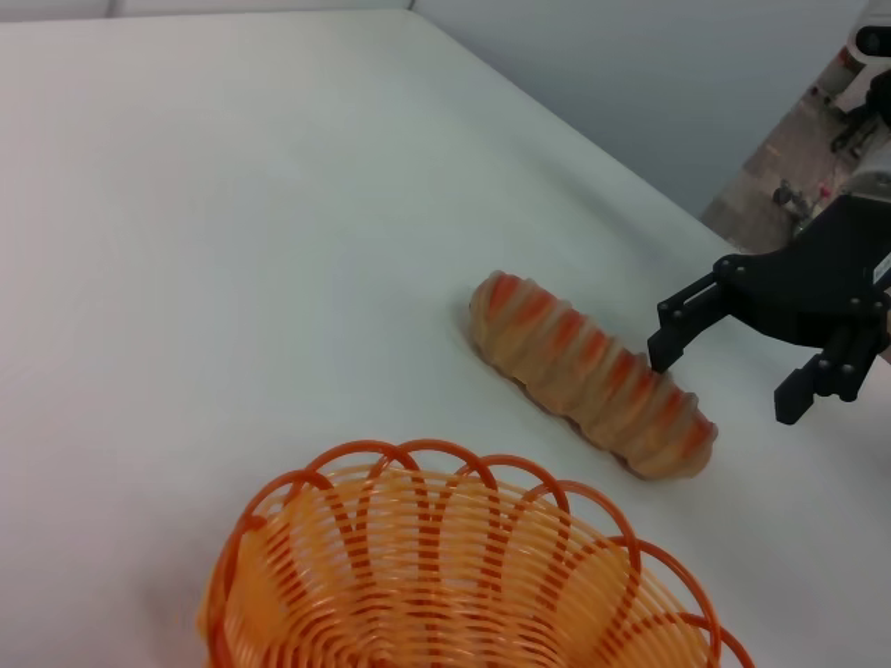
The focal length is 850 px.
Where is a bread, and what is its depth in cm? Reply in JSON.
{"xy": [629, 409], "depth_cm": 39.8}
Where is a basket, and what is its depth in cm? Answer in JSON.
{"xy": [384, 564], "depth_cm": 27.1}
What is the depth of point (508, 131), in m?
0.70
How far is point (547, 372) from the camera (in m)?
0.40
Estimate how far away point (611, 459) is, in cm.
41.2
